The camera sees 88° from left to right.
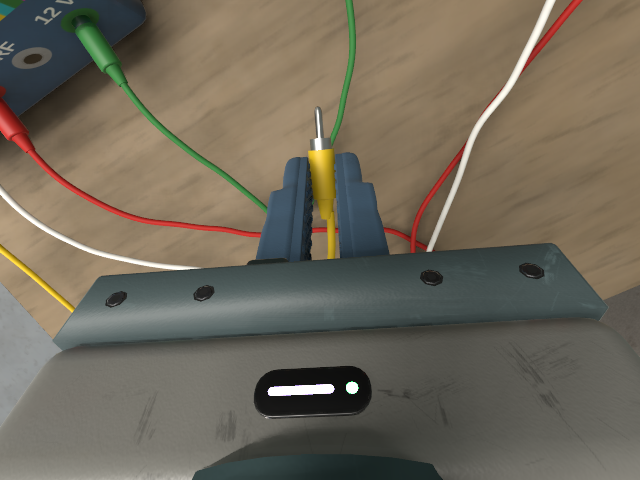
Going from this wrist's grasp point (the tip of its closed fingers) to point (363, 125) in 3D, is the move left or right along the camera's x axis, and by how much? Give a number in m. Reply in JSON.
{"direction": "right", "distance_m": 0.030}

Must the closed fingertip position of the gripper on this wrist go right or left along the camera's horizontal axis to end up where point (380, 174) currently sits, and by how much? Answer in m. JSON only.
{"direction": "right", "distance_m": 0.045}

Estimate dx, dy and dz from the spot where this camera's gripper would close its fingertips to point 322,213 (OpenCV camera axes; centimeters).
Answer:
(0.0, 1.9, 0.1)

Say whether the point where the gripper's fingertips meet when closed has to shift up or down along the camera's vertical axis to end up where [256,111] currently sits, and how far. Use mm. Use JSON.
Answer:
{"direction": "up", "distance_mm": 62}

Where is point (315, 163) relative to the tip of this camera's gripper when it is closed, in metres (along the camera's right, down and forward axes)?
(-0.004, -0.003, -0.009)

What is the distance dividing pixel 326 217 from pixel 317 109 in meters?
0.050

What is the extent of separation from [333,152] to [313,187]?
0.019 metres

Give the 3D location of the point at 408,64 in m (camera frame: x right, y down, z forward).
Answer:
(0.061, -0.122, 0.230)

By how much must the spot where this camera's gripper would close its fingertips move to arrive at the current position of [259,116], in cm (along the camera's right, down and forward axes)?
(-4.6, -5.8, 8.2)

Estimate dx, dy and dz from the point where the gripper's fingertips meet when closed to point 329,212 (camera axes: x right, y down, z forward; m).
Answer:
(0.003, 0.019, 0.000)

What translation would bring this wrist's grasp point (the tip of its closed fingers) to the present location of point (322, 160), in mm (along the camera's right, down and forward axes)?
(0, -4, -10)

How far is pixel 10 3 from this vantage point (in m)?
0.154

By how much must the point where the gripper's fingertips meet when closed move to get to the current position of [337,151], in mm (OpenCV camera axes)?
(12, -34, 88)

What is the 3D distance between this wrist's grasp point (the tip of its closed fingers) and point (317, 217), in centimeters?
10.5

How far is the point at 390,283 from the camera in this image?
0.234 ft

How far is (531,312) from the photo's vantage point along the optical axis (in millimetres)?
62

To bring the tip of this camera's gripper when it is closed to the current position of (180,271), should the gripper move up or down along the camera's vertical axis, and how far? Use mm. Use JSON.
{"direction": "down", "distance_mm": 40}

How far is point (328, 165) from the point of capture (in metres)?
0.152

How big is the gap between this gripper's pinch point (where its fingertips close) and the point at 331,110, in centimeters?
10.1
